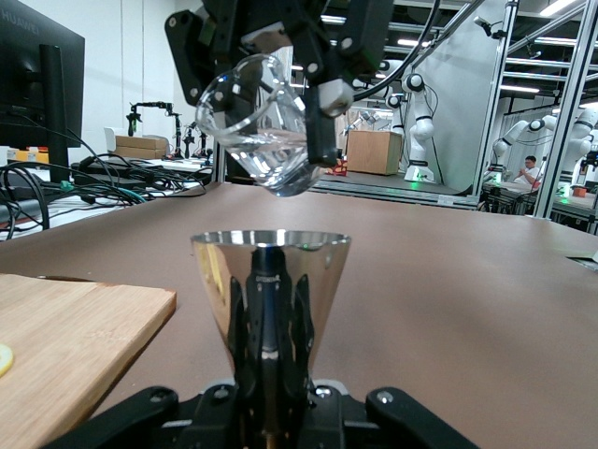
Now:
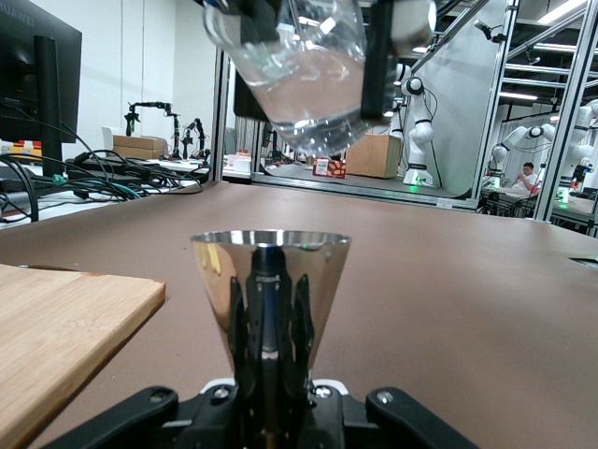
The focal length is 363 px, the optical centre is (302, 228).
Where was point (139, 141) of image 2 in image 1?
[141, 141]
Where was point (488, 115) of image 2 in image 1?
[488, 111]
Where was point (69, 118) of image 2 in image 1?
[74, 123]
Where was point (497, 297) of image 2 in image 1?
[494, 299]
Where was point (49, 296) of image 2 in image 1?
[69, 308]
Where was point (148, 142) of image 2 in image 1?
[150, 142]
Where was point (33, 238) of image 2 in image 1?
[46, 247]
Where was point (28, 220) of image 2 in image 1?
[40, 228]
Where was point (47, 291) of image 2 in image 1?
[66, 302]
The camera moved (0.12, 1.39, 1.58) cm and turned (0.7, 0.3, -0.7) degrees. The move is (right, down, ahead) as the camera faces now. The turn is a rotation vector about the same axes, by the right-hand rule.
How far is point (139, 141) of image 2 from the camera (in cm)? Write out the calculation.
Same point in image 1: (141, 141)
Lens distortion: small
Without the rotation = (141, 141) rotated by (-0.7, -0.3, 0.7) degrees = (140, 144)
Shift in y = 144 − 141 = 3 px, too small to triangulate
Depth ≈ 242.0 cm
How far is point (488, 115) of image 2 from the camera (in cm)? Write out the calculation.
Same point in image 1: (488, 111)
Lens distortion: small
Without the rotation = (488, 111) rotated by (-0.7, -0.3, 0.7) degrees = (486, 118)
Shift in y = 118 − 115 = 3 px, too small to triangulate
Depth ≈ 181.6 cm
